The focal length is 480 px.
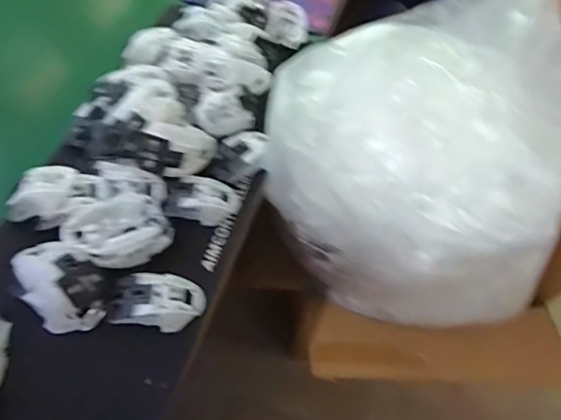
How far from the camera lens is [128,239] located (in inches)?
23.10

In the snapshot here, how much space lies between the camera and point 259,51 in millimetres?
805

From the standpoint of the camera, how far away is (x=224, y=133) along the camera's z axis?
0.73 m

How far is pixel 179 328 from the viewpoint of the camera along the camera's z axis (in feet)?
1.90

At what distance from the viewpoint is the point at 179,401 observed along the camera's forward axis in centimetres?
124.5

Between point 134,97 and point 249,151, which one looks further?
point 249,151

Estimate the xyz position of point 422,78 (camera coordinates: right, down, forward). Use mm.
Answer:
(195, -180, 661)

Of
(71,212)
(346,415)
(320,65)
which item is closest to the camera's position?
(71,212)

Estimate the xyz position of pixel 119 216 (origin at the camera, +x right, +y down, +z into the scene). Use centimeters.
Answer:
(-20.2, 0.9, 60.7)

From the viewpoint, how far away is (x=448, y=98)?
65.1cm

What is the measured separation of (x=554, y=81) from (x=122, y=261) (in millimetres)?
641

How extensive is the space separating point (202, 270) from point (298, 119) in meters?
0.24

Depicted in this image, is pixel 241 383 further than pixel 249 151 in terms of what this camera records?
Yes

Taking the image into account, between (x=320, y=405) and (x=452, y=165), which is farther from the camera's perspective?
(x=320, y=405)

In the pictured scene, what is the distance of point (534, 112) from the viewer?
60.2 cm

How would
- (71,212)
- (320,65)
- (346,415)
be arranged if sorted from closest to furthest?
(71,212), (320,65), (346,415)

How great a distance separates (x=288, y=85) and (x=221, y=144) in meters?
0.13

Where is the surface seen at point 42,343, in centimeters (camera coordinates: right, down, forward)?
(-28.1, 15.7, 56.8)

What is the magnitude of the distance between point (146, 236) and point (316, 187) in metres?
0.22

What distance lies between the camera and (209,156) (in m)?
0.69

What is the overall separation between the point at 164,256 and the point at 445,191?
0.38 metres

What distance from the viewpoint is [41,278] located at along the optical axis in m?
0.56

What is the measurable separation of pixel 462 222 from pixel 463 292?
0.32m
